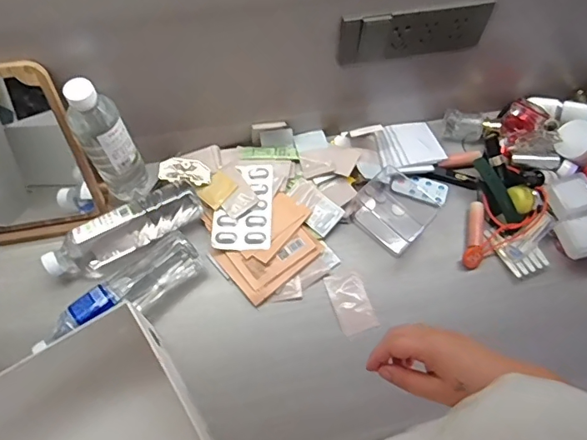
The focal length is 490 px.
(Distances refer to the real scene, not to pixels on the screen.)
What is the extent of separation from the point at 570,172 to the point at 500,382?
477 mm

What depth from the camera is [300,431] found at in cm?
60.4

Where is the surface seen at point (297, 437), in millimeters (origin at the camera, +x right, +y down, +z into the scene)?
(5, 268, 600)

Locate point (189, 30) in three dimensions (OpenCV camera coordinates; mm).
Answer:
(-126, -231, 593)

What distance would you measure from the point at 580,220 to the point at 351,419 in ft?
1.377

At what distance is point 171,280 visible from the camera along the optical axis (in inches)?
25.79

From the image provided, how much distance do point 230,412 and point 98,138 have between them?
1.221 feet

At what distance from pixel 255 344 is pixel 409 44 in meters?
0.442

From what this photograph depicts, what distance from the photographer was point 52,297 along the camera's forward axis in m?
0.670

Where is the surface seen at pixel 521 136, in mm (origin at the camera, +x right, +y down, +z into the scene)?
(358, -132, 751)

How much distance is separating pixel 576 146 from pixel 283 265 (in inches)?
18.87

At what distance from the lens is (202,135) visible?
0.743 m

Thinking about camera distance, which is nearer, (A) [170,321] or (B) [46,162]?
(A) [170,321]

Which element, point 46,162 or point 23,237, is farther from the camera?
point 46,162

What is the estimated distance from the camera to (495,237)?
2.310 feet

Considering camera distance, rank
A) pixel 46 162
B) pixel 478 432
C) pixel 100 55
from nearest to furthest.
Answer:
pixel 478 432 → pixel 100 55 → pixel 46 162

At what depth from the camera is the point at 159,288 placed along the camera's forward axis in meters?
0.658

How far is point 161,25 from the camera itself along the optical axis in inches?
22.68

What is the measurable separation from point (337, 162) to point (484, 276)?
0.880 ft

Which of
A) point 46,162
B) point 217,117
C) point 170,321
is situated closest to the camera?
point 170,321

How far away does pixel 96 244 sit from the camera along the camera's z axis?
68.9 cm

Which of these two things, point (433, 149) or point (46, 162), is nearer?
point (433, 149)

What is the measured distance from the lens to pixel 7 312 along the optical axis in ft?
2.149
